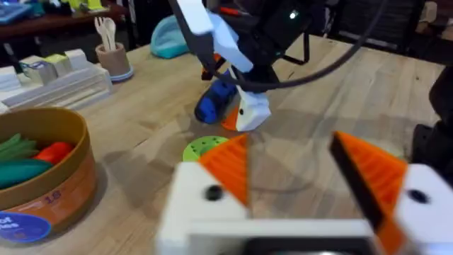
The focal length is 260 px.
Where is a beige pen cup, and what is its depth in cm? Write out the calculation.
Pixel: (114, 61)
Opposite edges: (101, 63), (126, 55)
Apparent size = √((126 − 101)² + (63 − 55)²) = 26 px
Physical size ≈ 5.6 cm
Distance from the camera = focal length × physical size ÷ apparent size = 260 × 5.6 ÷ 26 = 56.0 cm
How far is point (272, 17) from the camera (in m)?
0.328
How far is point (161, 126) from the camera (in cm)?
46.1
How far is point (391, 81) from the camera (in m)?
0.648
